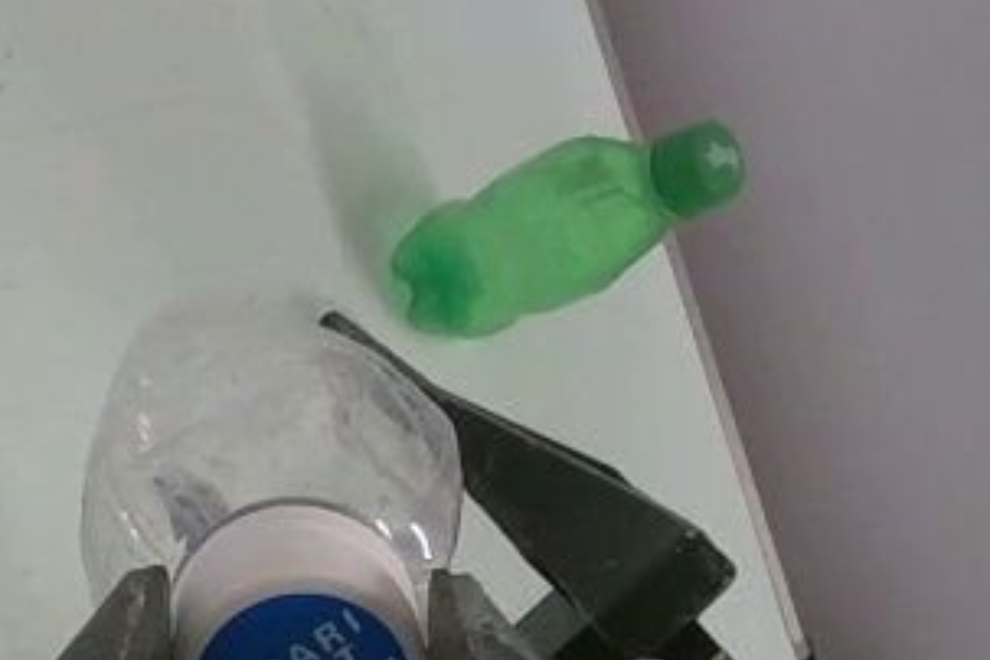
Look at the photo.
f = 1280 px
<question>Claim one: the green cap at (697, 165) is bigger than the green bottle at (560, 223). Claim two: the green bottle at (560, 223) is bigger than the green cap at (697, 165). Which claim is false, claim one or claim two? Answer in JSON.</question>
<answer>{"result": "claim one"}</answer>
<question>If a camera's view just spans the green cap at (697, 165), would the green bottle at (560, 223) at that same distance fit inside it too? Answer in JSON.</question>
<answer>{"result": "no"}</answer>
